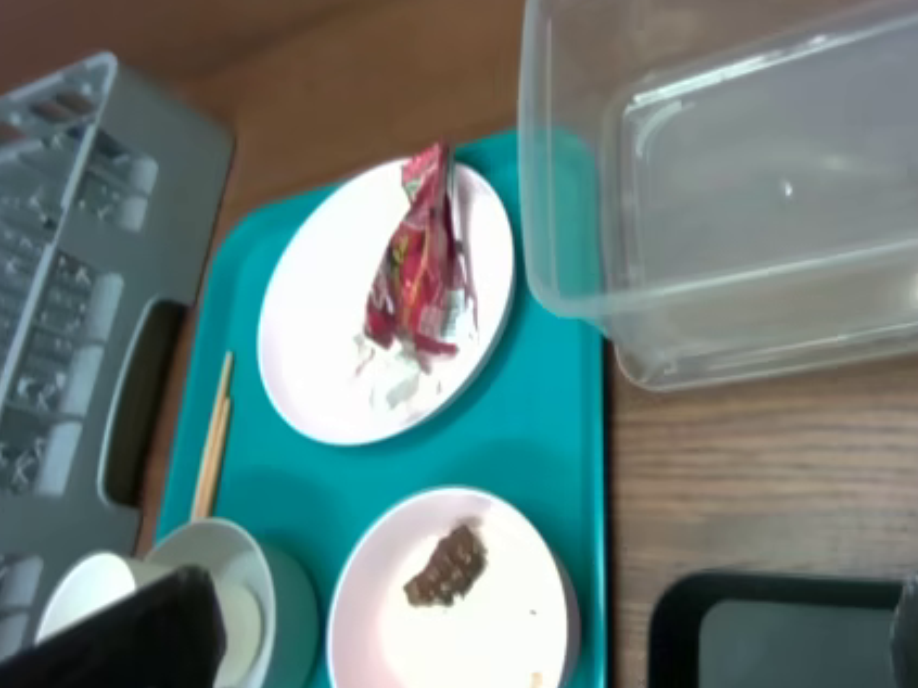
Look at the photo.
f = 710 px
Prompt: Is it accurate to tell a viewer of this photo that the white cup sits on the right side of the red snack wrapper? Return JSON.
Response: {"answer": "no"}

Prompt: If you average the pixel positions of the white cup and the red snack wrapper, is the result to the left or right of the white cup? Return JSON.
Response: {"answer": "right"}

